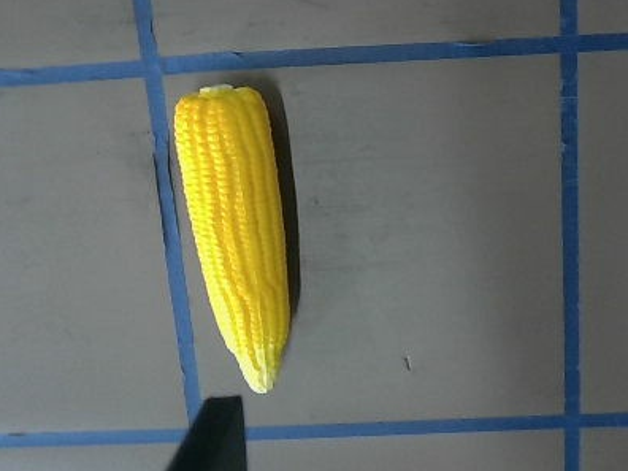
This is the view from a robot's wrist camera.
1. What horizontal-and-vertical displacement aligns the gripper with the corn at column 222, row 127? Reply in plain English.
Slide 109mm to the left and 43mm up.
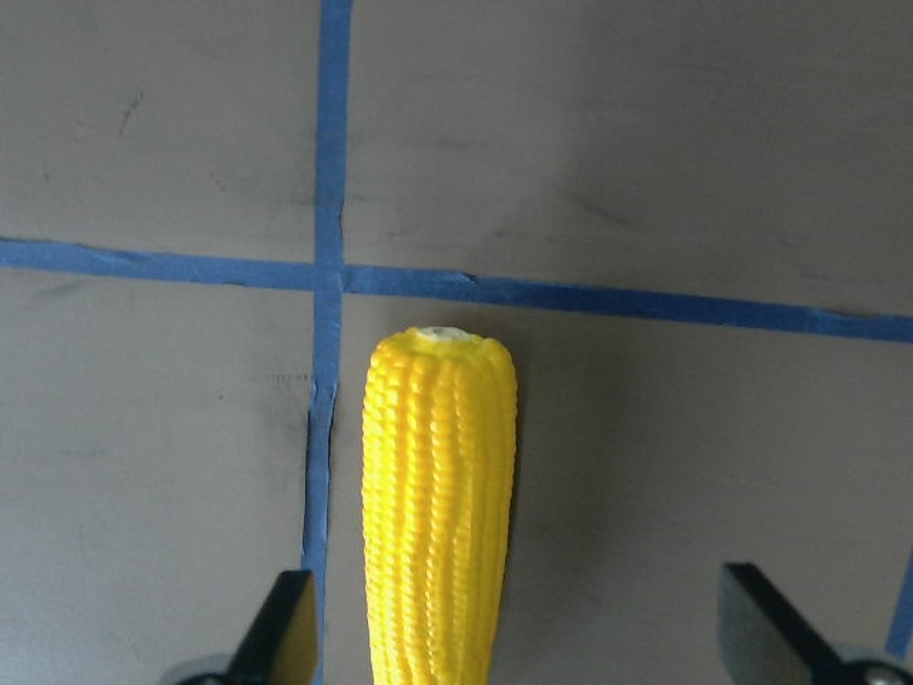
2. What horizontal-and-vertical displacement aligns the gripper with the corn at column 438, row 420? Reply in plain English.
Slide 19mm to the left and 29mm up.
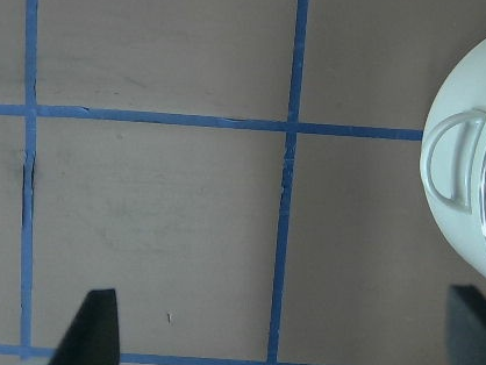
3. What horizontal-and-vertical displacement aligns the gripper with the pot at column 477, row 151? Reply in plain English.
Slide 154mm to the right and 4mm up.
